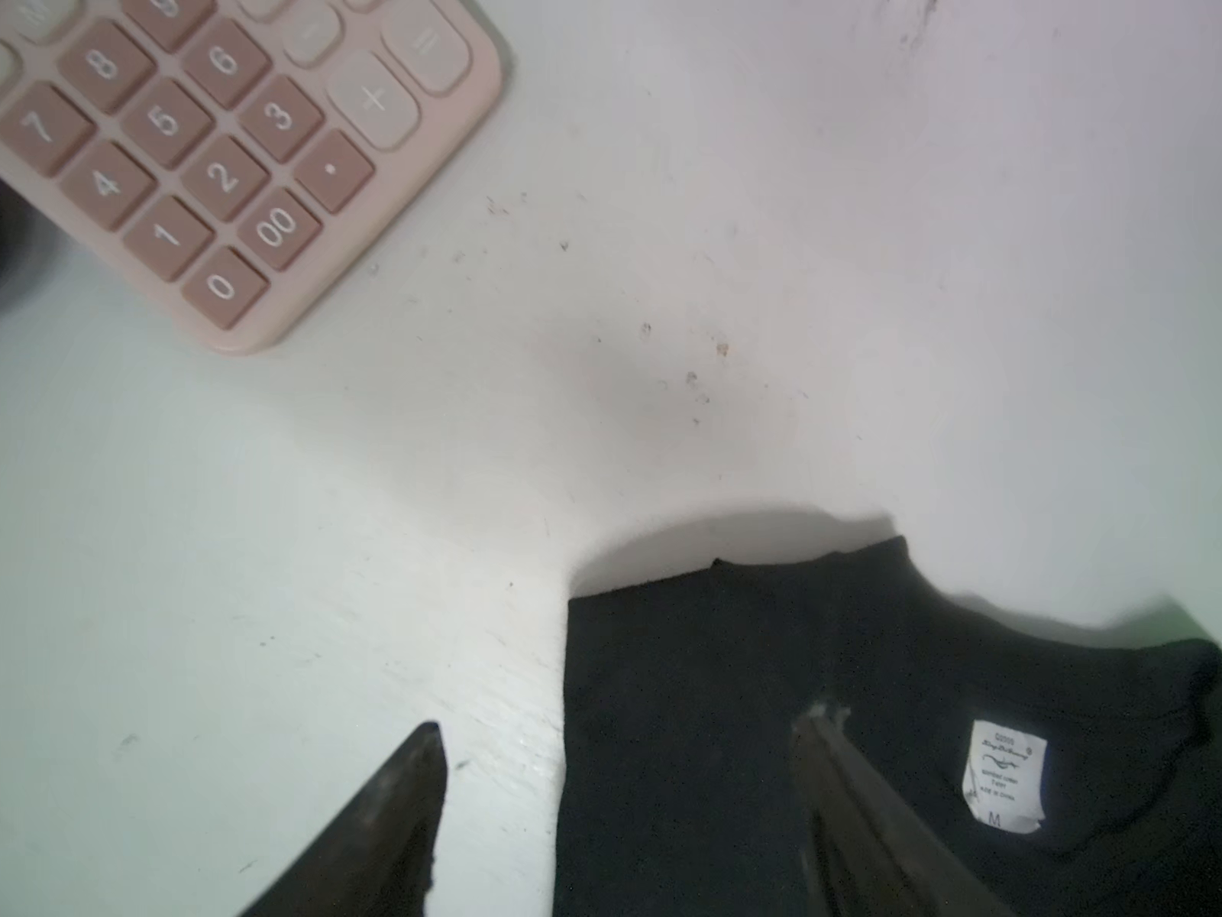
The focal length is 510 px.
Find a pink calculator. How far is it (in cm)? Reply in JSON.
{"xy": [205, 159], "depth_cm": 13.8}
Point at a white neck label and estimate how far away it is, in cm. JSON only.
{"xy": [1005, 774], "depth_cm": 19.5}
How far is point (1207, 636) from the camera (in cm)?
20.9
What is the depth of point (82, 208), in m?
0.133
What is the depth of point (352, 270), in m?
0.161
